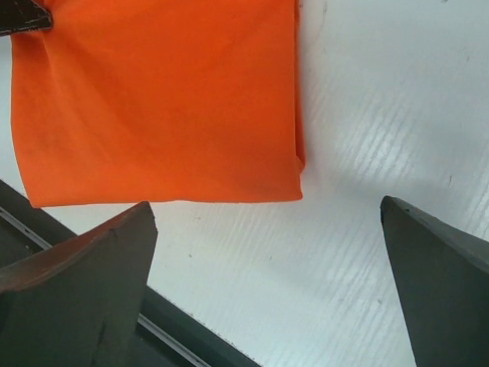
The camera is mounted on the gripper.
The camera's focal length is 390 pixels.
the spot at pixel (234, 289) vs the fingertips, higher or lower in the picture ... lower
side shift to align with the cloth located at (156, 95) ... left: 8.3 centimeters
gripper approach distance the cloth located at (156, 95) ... 13.6 centimeters
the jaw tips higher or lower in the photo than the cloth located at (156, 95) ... lower
